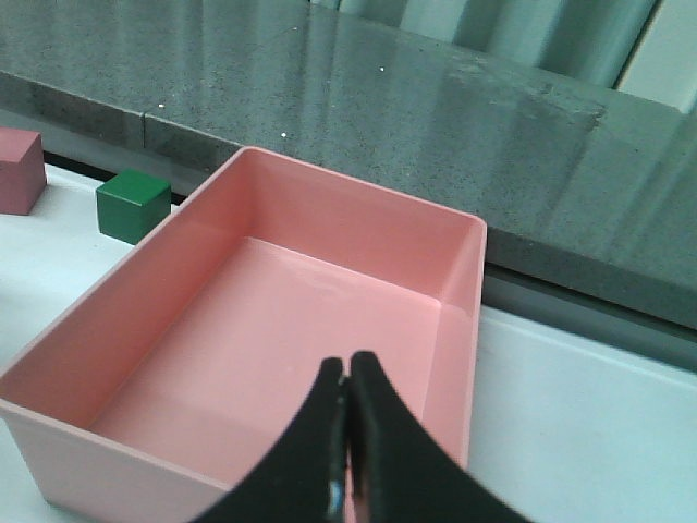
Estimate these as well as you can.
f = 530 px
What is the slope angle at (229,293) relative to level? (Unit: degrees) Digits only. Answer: 1
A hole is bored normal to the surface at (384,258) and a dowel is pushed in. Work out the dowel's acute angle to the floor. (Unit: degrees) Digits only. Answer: 1
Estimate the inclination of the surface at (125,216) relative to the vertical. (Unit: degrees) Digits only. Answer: 2
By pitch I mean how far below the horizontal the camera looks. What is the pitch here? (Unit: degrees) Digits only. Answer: 38
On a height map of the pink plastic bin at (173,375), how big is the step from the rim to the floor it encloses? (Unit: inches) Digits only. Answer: 3.8
